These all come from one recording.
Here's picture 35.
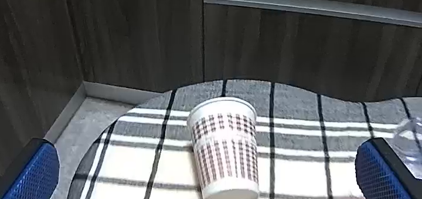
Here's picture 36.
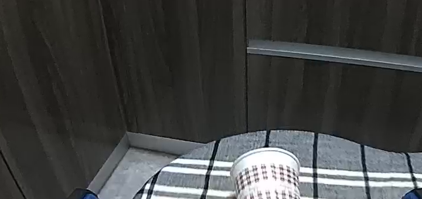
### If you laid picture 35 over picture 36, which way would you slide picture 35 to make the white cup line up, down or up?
down

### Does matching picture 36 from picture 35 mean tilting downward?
no

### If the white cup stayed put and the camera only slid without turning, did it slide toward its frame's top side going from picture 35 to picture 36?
yes

